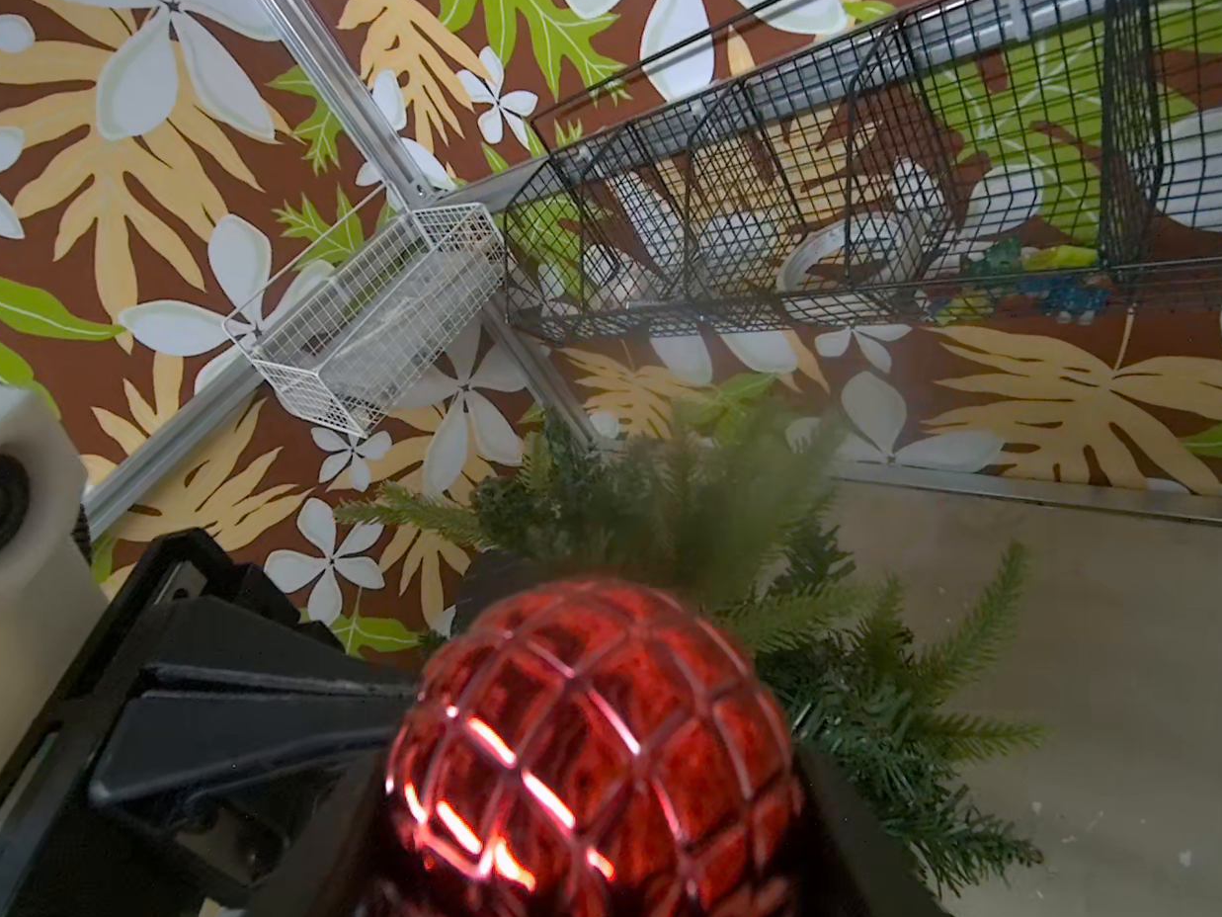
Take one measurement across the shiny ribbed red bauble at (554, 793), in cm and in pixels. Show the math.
Real size ≈ 4.8 cm
Opposite edges: (387, 793), (801, 793)
Size in the image = 801 − 387 = 414 px
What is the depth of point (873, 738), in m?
0.28
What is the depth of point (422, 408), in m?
0.88
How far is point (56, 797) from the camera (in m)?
0.13
